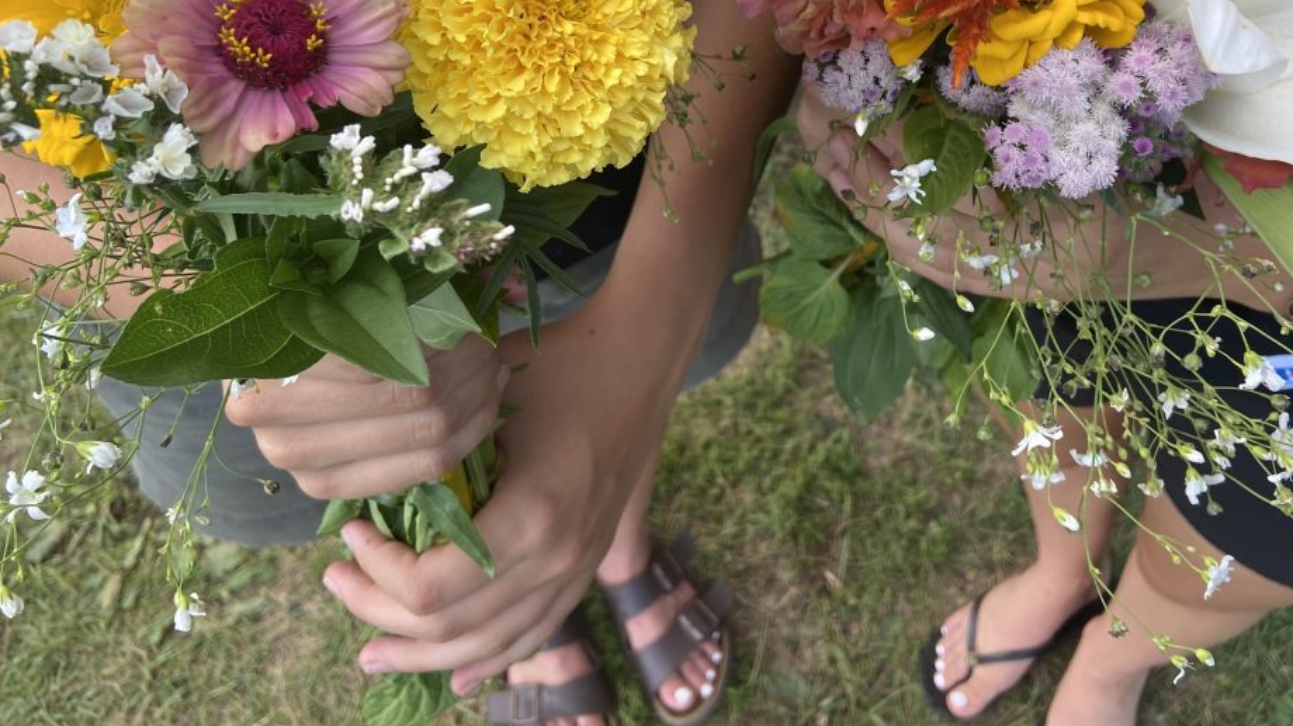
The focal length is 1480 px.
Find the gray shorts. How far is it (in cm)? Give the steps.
Pixel: (300, 513)
Edge pixels: (138, 482), (755, 289)
Size in the image = sqrt((755 - 138)^2 + (482 - 289)^2) = 646 px
Real size ≈ 42.0 cm
Depth = focal length * real size / size in the image = 1480 * 42.0 / 646 = 96.2 cm
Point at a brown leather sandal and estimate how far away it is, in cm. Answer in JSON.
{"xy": [679, 631], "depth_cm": 122.4}
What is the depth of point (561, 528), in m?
0.77
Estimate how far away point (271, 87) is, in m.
0.54
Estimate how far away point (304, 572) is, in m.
1.30
